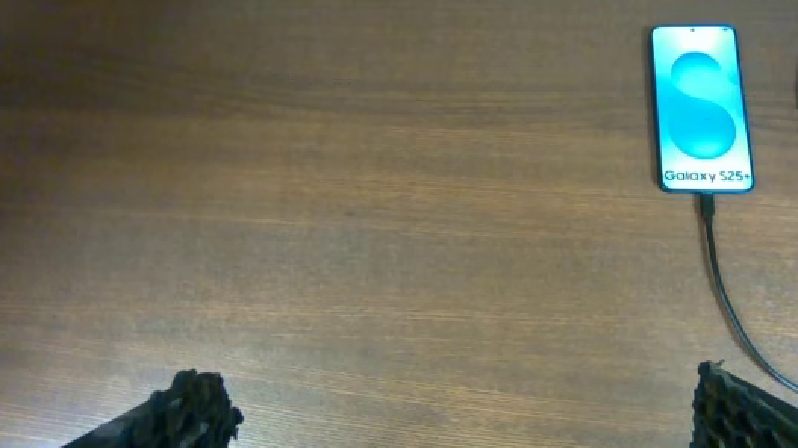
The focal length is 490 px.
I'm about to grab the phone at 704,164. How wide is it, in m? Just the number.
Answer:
0.075
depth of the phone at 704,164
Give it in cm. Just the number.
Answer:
40.5
